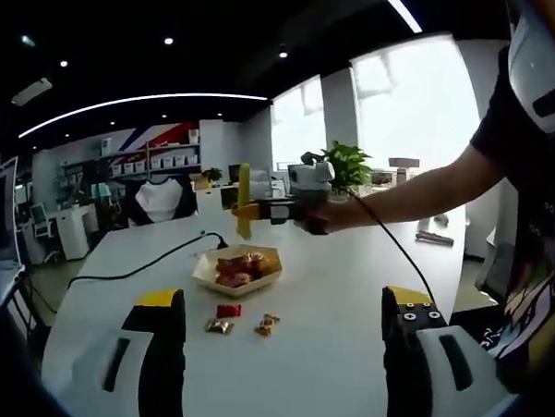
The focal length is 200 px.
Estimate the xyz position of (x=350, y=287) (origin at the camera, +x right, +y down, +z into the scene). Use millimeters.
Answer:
(145, 158, 347)

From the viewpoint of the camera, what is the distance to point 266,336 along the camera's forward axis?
0.798 feet

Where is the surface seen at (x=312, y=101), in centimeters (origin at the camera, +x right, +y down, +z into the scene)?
(60.7, -188.9, 302.2)

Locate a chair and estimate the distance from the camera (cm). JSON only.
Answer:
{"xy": [163, 198], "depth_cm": 104.3}

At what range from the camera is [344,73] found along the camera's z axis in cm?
227.2

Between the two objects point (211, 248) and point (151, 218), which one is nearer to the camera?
point (211, 248)

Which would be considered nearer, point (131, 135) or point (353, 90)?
point (353, 90)

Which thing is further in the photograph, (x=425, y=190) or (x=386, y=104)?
(x=386, y=104)

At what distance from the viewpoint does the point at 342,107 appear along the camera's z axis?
8.221 ft

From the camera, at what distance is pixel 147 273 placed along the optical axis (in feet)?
1.367

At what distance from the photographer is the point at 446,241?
43.4 cm

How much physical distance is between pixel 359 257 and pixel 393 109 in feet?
7.702

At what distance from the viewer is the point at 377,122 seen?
2154mm

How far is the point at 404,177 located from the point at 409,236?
54.8 centimetres

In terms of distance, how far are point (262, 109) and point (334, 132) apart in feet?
7.590

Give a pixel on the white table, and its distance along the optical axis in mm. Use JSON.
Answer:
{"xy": [334, 355], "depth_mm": 194}

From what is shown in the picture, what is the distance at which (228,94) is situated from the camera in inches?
127.72

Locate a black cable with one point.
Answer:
[142, 268]

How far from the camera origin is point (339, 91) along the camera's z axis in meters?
2.459

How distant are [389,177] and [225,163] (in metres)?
4.313

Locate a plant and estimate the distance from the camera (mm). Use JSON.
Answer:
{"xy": [345, 165], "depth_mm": 864}
